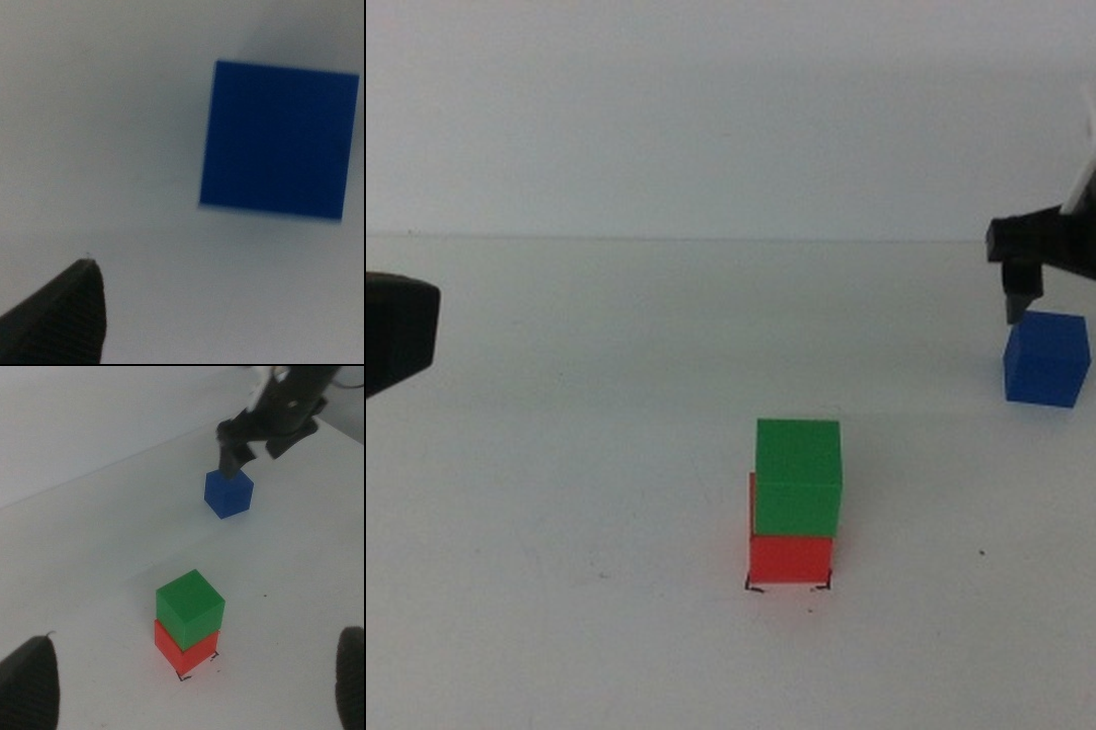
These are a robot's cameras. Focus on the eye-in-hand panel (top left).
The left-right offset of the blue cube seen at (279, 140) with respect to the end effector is 1.2cm to the right.
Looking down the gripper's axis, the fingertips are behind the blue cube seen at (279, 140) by 5.9cm.
